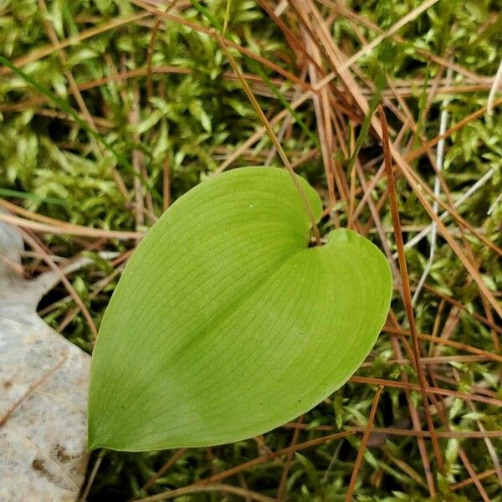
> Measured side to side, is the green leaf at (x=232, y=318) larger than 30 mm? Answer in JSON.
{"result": true}
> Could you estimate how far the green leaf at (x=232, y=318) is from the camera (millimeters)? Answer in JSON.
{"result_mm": 161}
